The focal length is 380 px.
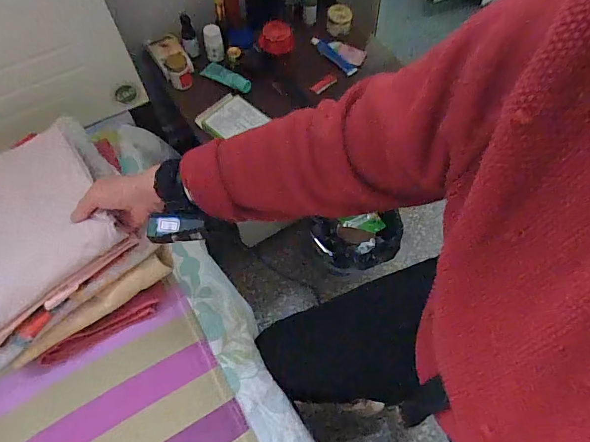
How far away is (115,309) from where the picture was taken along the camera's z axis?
516 mm

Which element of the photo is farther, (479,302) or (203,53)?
(203,53)

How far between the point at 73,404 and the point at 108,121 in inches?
20.11

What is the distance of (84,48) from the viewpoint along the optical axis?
675 mm

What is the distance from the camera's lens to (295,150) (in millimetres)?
369

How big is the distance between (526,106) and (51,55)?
0.74 metres

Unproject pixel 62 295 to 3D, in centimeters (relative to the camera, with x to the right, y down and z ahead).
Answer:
(-28.6, 9.2, 46.8)

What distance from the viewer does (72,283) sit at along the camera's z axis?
1.539 feet

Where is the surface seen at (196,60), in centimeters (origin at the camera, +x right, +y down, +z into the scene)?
(-23.4, -38.1, 90.4)

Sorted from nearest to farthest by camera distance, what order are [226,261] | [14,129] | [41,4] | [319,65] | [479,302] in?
[479,302] → [41,4] → [14,129] → [319,65] → [226,261]

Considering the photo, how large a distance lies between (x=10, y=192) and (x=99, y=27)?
14.26 inches

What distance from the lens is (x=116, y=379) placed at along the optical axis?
502 mm

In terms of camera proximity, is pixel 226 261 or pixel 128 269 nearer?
pixel 128 269

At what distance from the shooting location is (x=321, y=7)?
873 mm

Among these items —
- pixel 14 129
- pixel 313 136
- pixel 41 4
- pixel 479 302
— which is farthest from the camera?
pixel 14 129

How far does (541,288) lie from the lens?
0.694 ft

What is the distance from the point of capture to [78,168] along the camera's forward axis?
0.52 meters

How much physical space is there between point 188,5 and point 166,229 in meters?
0.71

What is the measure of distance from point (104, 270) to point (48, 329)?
9.6 centimetres

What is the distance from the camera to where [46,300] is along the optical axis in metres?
0.46

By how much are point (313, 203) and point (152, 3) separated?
0.78 metres

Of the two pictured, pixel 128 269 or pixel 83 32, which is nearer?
pixel 128 269

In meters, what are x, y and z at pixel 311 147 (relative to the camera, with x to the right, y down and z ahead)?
(0.016, -0.069, 0.356)
